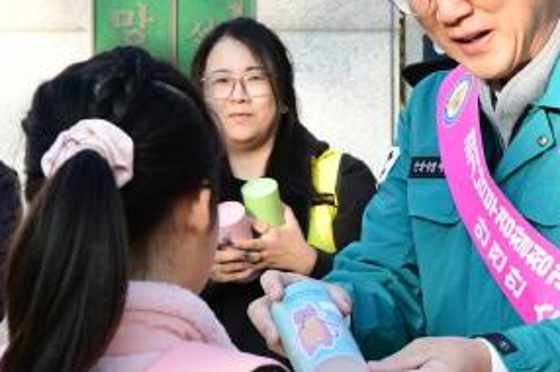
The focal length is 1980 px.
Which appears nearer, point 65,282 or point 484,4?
point 65,282

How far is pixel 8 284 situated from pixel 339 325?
0.45 metres

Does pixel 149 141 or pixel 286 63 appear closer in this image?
pixel 149 141

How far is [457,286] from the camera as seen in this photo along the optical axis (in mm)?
2853

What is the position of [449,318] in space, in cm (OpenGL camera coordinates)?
(25, -19, -286)

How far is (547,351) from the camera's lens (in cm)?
242

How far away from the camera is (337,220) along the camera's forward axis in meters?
4.85

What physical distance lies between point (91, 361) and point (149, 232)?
227 mm

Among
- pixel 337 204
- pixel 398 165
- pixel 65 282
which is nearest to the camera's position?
pixel 65 282

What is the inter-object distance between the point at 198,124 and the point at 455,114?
584 mm

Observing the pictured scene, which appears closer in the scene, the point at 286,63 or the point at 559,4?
the point at 559,4

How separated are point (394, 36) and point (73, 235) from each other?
15.2ft

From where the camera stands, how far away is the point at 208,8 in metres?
6.60

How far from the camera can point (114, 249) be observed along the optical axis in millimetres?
2228

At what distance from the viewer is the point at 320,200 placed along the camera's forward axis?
490 cm

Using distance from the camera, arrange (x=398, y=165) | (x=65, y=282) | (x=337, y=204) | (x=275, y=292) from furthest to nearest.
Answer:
(x=337, y=204) → (x=398, y=165) → (x=275, y=292) → (x=65, y=282)

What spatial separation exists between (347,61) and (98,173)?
4.55 m

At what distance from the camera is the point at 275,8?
671 centimetres

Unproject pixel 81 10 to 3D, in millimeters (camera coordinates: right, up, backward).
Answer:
(-678, 598, -6753)

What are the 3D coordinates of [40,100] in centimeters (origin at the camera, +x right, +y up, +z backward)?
(-30, 11, -246)

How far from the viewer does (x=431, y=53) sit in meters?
5.87

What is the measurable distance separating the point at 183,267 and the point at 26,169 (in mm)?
230

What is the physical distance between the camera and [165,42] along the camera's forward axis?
6.62 m
